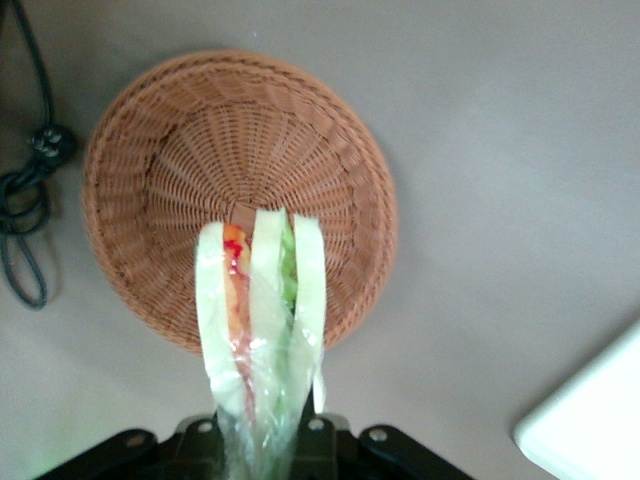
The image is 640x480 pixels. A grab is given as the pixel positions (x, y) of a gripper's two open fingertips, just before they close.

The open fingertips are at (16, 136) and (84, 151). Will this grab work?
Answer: Yes

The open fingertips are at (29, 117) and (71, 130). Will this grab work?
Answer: No

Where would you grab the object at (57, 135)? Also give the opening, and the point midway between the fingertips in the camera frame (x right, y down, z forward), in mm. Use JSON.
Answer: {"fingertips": [[34, 118], [66, 167]], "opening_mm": 52, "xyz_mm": [-271, -101, 384]}

